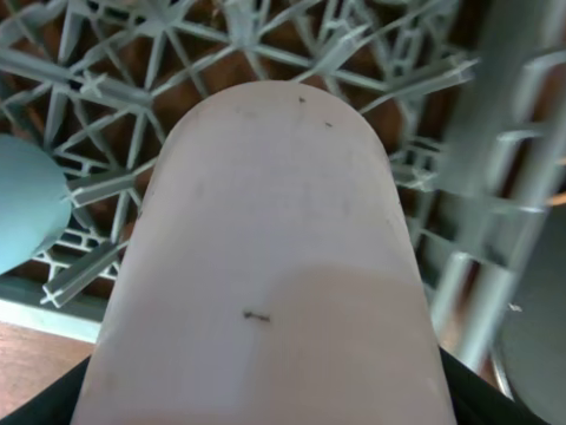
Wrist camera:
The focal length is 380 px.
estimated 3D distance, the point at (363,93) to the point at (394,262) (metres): 0.208
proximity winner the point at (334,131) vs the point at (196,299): point at (196,299)
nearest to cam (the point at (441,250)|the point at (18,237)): point at (18,237)
